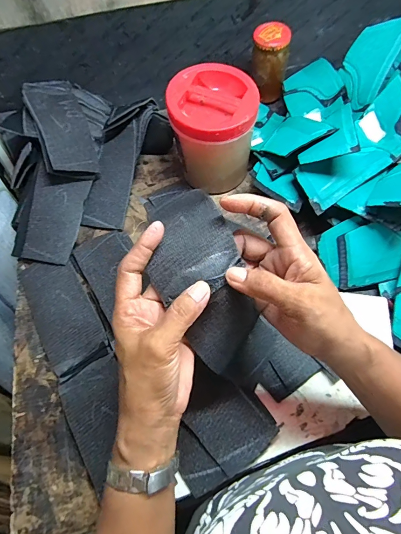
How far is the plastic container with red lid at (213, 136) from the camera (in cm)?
49.7
